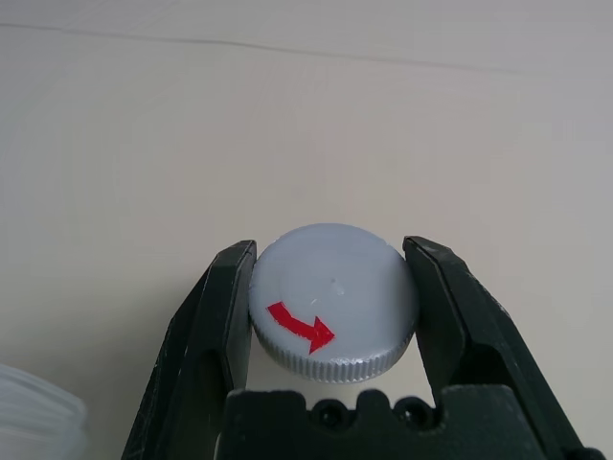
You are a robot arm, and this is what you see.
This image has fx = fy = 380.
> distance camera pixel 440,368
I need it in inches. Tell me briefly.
It's roughly 3.7 inches from the lens.
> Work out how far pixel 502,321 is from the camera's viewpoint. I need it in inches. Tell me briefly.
The camera is 3.3 inches from pixel 502,321.
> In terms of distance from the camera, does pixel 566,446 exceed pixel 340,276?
no
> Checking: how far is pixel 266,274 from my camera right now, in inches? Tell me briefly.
Estimated at 4.5 inches.
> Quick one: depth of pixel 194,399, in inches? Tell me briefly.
Close to 2.9 inches.
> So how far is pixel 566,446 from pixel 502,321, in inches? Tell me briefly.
Roughly 1.1 inches in a straight line.
